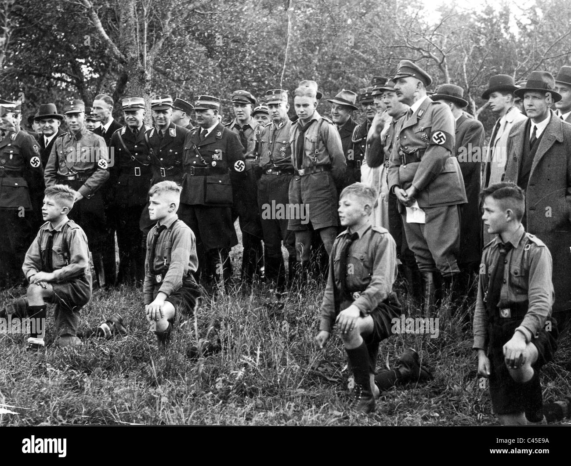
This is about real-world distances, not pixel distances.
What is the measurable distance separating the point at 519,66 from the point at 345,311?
4193 millimetres

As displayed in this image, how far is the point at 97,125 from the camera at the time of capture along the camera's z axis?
7.65 meters

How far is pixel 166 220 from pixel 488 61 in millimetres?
4358

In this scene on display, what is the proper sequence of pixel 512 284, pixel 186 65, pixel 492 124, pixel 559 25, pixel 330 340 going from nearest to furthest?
1. pixel 512 284
2. pixel 330 340
3. pixel 559 25
4. pixel 186 65
5. pixel 492 124

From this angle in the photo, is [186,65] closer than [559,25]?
No

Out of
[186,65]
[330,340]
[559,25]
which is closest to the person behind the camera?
[330,340]

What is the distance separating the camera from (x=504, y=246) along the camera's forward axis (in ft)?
14.4

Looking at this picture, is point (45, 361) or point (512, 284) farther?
point (45, 361)

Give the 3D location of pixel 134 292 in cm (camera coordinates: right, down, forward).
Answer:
(-136, 54, 662)

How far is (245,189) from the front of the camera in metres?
7.24

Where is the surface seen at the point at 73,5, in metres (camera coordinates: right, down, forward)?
(-1.88, -2.02, 6.50)

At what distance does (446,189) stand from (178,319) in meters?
2.23

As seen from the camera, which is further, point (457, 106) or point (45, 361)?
point (457, 106)

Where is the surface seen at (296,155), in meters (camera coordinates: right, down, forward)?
(0.10, -0.70, 6.57)

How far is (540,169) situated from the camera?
16.9 feet

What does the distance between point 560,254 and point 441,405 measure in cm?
134

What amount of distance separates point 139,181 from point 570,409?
178 inches

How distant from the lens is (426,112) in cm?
559

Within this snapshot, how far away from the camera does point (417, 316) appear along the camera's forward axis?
531 cm

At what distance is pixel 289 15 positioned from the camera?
677 cm

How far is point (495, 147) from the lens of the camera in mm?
5863

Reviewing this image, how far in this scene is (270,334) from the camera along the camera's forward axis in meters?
5.25

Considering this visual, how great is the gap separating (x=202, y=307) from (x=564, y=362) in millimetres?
2640
